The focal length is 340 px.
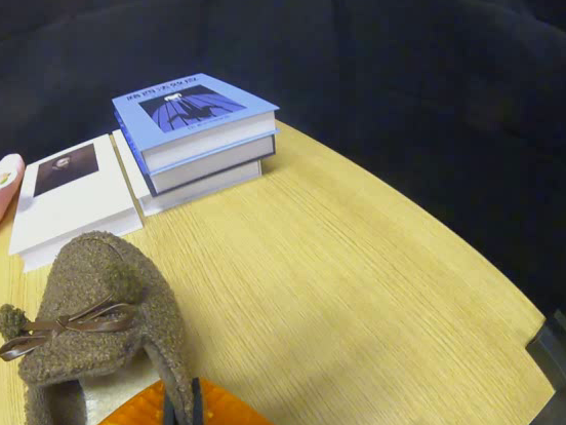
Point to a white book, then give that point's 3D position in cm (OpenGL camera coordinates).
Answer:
(73, 193), at (-25.7, 3.3, -36.0)

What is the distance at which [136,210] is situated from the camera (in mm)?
341

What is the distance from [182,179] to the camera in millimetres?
357

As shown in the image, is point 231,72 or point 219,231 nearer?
point 219,231

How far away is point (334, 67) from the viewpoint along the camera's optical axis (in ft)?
2.76

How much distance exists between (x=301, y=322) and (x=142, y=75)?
2.173ft

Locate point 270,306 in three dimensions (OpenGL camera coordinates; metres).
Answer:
(-0.008, -0.087, -0.265)

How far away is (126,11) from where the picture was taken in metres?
0.53

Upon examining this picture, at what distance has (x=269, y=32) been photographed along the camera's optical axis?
0.72 metres

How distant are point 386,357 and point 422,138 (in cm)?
71.3

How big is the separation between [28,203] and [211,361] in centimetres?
34.3

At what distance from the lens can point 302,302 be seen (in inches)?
10.60

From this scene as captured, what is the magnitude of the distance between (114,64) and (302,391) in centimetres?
72.7

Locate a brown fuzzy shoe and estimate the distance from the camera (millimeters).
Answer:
(104,311), 126 millimeters

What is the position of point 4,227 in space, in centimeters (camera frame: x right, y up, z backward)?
(-39.4, -1.6, -36.2)

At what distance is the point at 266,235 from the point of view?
339mm

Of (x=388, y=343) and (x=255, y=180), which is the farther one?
(x=255, y=180)

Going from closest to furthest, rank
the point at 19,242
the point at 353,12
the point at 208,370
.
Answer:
the point at 208,370
the point at 19,242
the point at 353,12

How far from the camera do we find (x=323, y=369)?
21.6 centimetres

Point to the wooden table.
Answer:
[339, 291]
